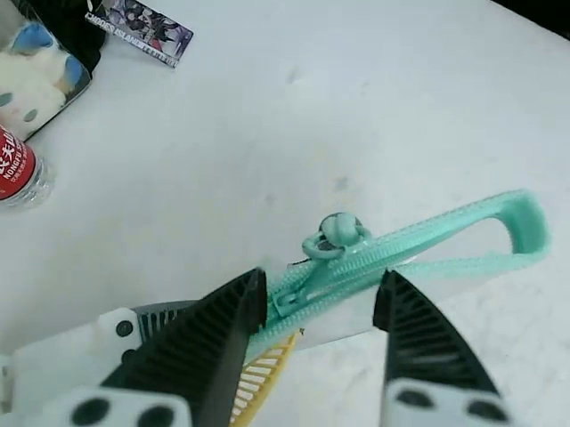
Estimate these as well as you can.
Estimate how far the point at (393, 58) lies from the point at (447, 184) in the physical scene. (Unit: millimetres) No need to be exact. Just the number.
147

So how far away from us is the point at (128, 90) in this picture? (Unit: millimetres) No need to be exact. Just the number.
435

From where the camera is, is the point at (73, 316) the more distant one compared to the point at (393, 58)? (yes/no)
no

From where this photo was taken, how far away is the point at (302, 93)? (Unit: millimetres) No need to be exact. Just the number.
411

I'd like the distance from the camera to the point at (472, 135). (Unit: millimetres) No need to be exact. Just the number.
373

